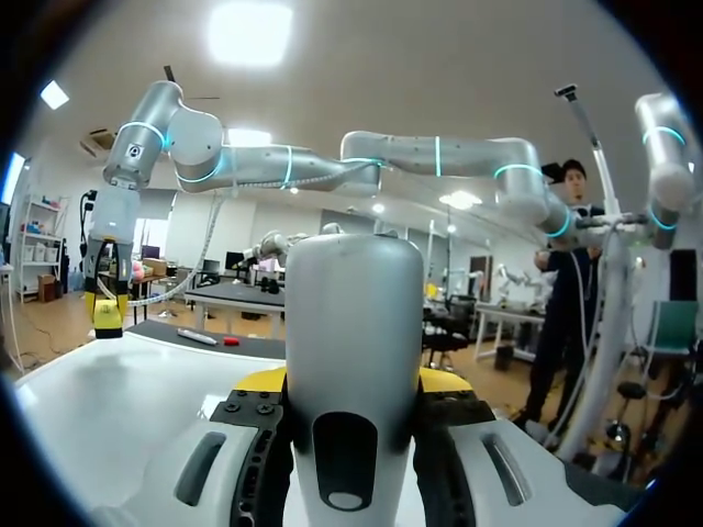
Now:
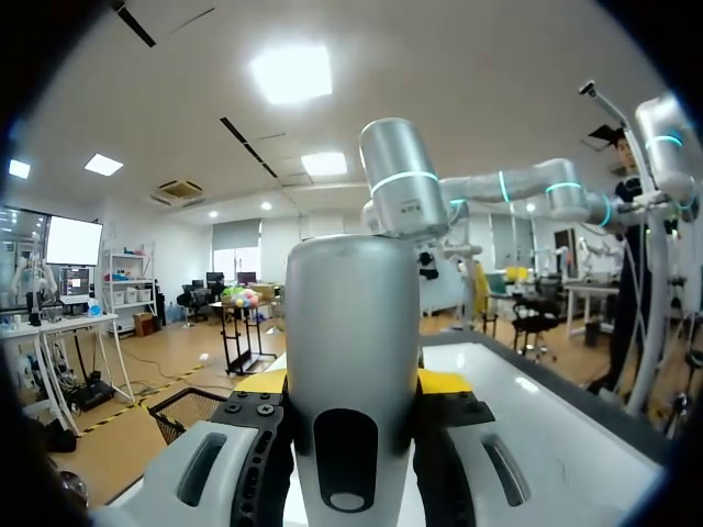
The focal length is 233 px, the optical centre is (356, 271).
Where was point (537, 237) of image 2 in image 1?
[453, 258]
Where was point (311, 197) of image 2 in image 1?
hidden
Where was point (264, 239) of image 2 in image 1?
[174, 214]
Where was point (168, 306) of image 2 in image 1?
[72, 272]
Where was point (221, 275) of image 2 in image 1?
[130, 245]
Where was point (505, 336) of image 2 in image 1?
hidden
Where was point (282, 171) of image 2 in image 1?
hidden
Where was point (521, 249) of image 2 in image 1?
[434, 267]
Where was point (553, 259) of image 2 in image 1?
[465, 281]
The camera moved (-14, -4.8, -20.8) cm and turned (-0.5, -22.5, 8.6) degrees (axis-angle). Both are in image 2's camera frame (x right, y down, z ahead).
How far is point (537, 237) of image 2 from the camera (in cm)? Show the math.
In image 1: (453, 258)
Lens distortion: too large to triangulate
Depth by eye ≈ 405.0 cm
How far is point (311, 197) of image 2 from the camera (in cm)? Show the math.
In image 1: hidden, so can't triangulate
Depth by eye ≈ 434.8 cm
